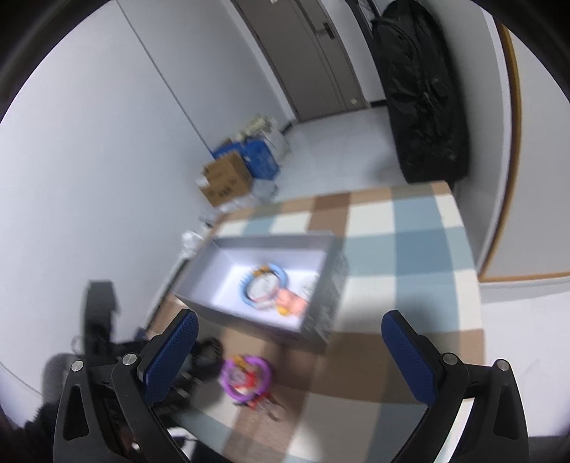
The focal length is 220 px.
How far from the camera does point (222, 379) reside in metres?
0.190

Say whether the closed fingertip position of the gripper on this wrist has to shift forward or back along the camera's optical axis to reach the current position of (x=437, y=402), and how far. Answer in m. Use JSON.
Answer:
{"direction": "back", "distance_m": 0.086}

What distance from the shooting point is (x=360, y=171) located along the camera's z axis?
115.0cm

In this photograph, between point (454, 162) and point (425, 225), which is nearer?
point (425, 225)

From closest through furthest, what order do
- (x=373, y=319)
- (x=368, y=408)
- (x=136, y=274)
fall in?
(x=368, y=408) → (x=373, y=319) → (x=136, y=274)

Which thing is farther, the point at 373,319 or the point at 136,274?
the point at 136,274

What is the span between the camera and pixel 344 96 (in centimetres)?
192.8

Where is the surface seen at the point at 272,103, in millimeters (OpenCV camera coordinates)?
(-202, -1581, 2020)

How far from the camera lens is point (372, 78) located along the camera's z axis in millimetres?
1664

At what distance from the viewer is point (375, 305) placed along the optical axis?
197 mm

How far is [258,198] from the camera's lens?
47.50 inches

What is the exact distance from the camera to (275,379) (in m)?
0.184

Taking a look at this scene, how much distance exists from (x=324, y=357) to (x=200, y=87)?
1742 mm

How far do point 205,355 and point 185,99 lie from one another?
1.523 meters

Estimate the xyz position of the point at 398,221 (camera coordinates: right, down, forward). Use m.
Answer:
(0.137, -0.033, 0.254)

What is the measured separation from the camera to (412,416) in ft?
0.366

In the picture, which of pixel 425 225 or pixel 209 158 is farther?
pixel 209 158

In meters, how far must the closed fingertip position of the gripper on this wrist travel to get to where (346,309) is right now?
0.100

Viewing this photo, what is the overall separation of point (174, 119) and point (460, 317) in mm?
1508

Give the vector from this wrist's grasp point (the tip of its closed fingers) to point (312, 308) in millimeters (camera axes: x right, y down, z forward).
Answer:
(15, 9, 32)

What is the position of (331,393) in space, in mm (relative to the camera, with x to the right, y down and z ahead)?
(35, 124, 156)

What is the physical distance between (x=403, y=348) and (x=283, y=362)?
147mm

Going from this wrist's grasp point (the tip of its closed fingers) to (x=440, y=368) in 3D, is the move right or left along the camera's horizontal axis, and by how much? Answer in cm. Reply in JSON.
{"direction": "right", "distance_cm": 5.2}

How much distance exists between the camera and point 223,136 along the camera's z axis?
56.16 inches

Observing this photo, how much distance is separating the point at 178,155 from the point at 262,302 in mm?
1230

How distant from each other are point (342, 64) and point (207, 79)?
1379mm

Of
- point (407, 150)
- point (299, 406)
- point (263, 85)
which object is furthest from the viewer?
point (263, 85)
